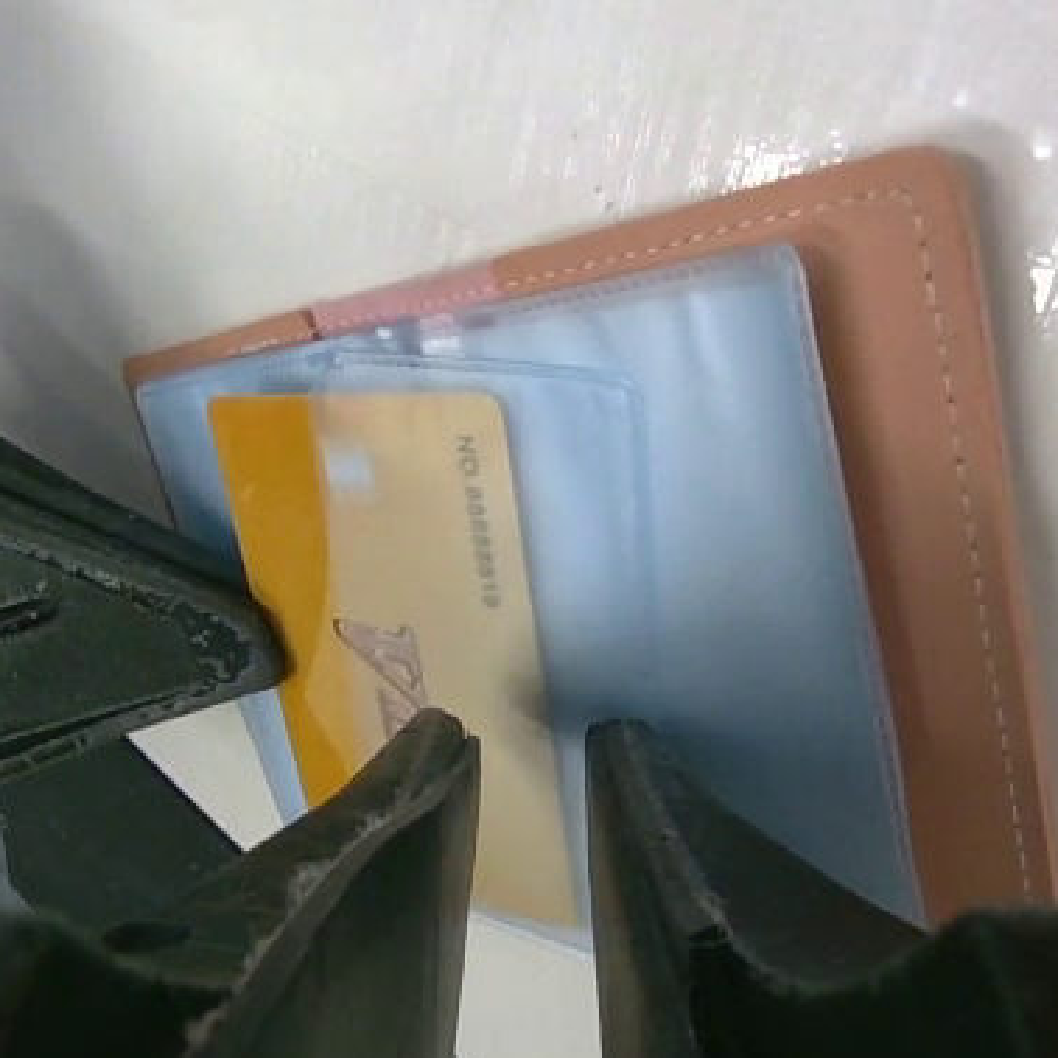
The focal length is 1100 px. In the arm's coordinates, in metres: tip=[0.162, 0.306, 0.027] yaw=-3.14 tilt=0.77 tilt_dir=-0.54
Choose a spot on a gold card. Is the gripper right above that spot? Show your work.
Gold card: pixel (370, 499)
Going straight down, the gripper lands at: (577, 699)
Error right in the picture ≈ -0.038 m
Error up in the picture ≈ 0.021 m
Picture right, in the arm's axes = (cos(yaw), sin(yaw)) = (cos(-3.14), sin(-3.14)) = (-1.000, -0.002)
Picture up, in the arm's axes = (-sin(yaw), cos(yaw)) = (0.002, -1.000)
Move = error right × picture right + error up × picture up = -0.038 × (-1.000, -0.002) + 0.021 × (0.002, -1.000) = (0.038, -0.021) m
New position = tip + move = (0.162, 0.306) + (0.038, -0.021) = (0.200, 0.285) m
Distance to move = √(0.038² + (-0.021)²) = 0.043 m
Lined up (within 0.02 m)? 0.043 ≥ 0.02, so no
